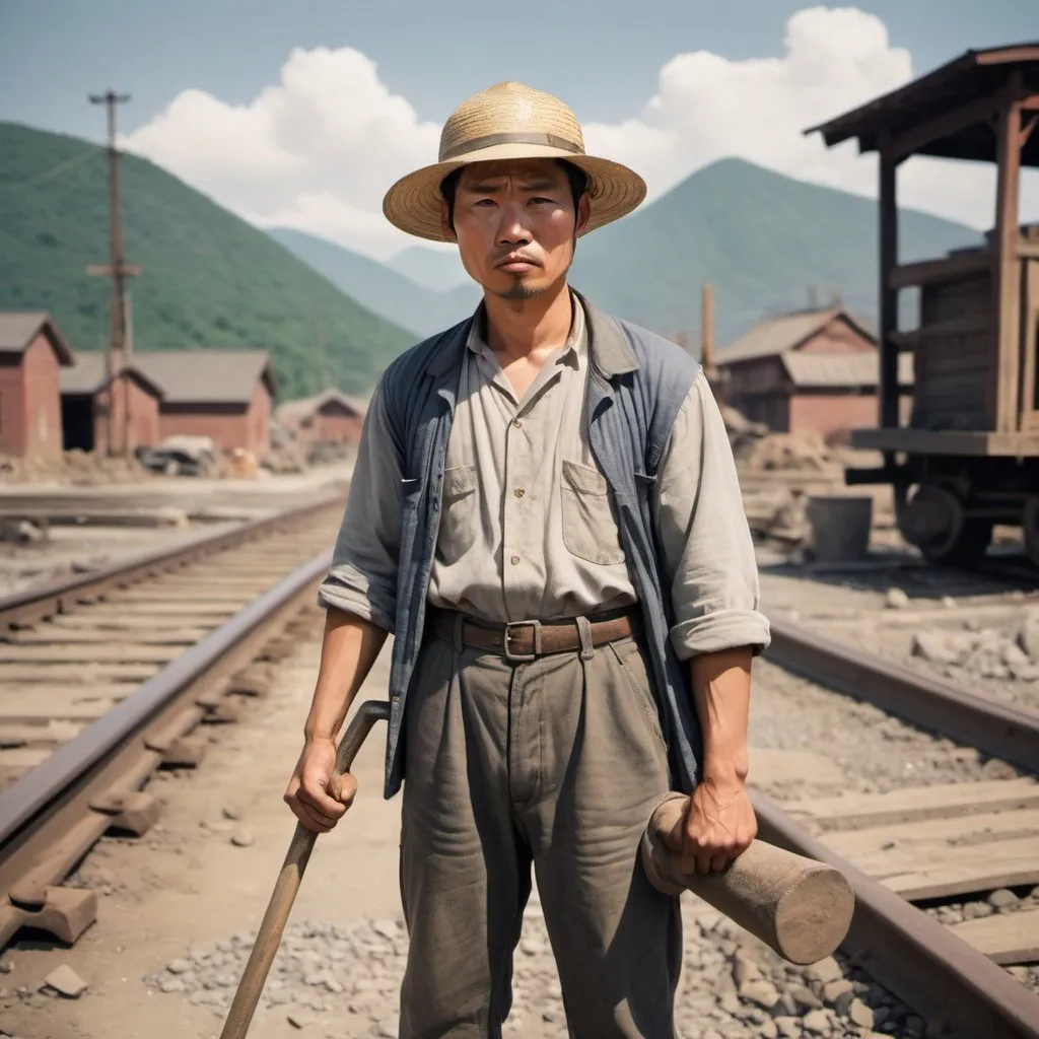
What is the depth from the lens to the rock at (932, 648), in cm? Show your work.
Edge pixels: (910, 649), (959, 654)
True span across the line of sight ~ 30.2 cm
Span in the image = sqrt((959 - 910)**2 + (654 - 649)**2) = 49 px
Focal length ~ 1070 px
Distance = focal length * true span / span in the image = 1070 * 30.2 / 49 = 659.5 cm
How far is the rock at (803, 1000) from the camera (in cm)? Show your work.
Edge pixels: (795, 1013), (822, 1002)
True span across the line of sight ~ 7.6 cm
Span in the image = sqrt((822 - 795)**2 + (1013 - 1002)**2) = 29 px
Distance = focal length * true span / span in the image = 1070 * 7.6 / 29 = 280.4 cm
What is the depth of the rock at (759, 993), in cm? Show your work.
Edge pixels: (743, 985), (778, 1001)
True span across the line of sight ~ 10.3 cm
Span in the image = sqrt((778 - 743)**2 + (1001 - 985)**2) = 38 px
Distance = focal length * true span / span in the image = 1070 * 10.3 / 38 = 290.0 cm
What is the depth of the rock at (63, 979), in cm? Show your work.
Edge pixels: (52, 970), (79, 998)
True span across the line of sight ~ 10.4 cm
Span in the image = sqrt((79 - 52)**2 + (998 - 970)**2) = 39 px
Distance = focal length * true span / span in the image = 1070 * 10.4 / 39 = 285.3 cm
